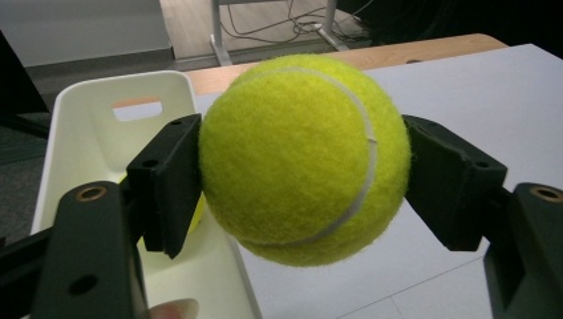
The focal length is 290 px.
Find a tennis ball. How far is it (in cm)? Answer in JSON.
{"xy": [306, 149], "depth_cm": 7.9}
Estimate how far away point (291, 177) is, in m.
0.080
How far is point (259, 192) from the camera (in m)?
0.083
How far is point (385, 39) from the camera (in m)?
1.859
